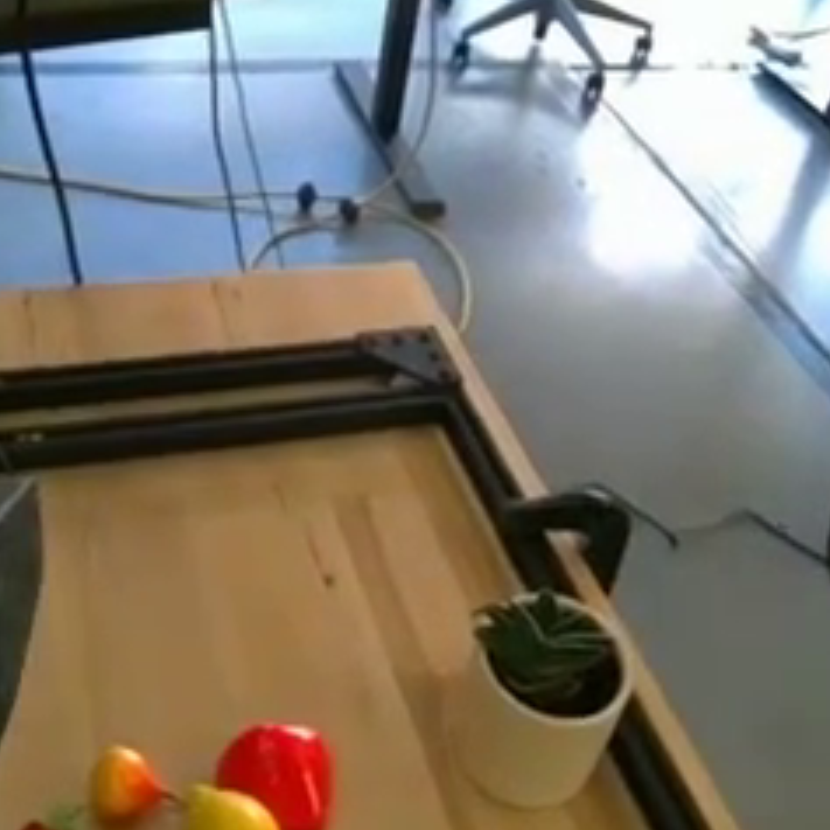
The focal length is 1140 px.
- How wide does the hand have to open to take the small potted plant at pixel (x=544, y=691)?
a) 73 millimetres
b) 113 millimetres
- a
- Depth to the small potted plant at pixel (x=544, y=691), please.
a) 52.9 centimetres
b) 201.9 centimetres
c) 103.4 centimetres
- a
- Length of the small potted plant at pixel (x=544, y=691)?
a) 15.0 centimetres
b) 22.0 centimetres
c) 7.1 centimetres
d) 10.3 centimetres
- d
